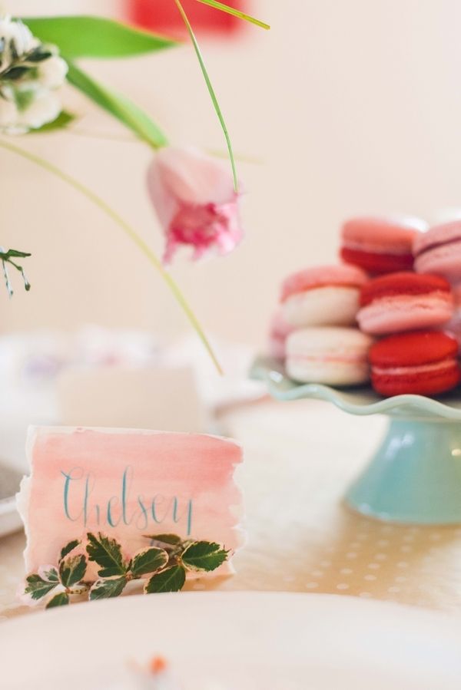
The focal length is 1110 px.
Do you think the macaron located at column 404, row 303 or the sprig of greenery located at column 122, row 569 is bigger in real life?
the sprig of greenery
check: width of the blurred pink object located at column 194, row 201 < 50 millimetres? Return a boolean.
true
how long is the pink watercolor place card located at column 127, row 488 actually, not in the image
Write numbers in words.
ninety-two millimetres
Compute the depth of the sprig of greenery located at column 122, row 569 in camera coordinates. Write numbers in words.
four hundred fifty-nine millimetres
Whats the length of the white macaron located at column 328, row 355
Write numbers in words.
forty-one millimetres
